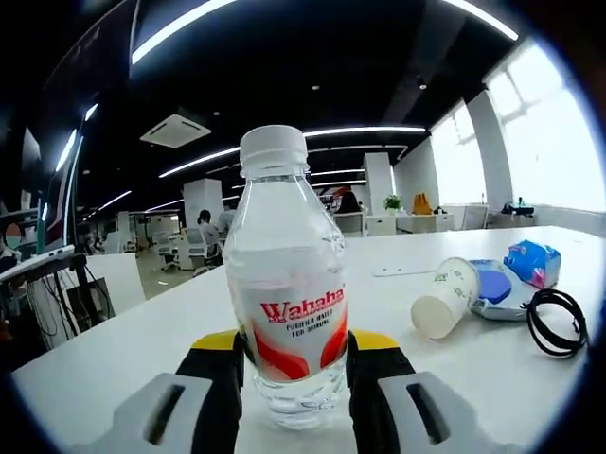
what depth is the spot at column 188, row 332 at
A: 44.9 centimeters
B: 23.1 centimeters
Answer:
B
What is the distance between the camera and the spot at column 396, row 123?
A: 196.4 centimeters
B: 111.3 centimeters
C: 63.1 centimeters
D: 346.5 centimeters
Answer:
D
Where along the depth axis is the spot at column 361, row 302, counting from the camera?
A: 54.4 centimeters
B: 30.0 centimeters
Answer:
B
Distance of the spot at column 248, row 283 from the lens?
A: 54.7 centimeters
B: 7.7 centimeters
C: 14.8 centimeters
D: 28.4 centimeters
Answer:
B
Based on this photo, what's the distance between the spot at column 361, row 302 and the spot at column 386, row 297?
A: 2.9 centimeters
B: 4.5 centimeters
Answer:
B
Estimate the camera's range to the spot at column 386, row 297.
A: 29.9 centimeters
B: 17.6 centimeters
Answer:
A
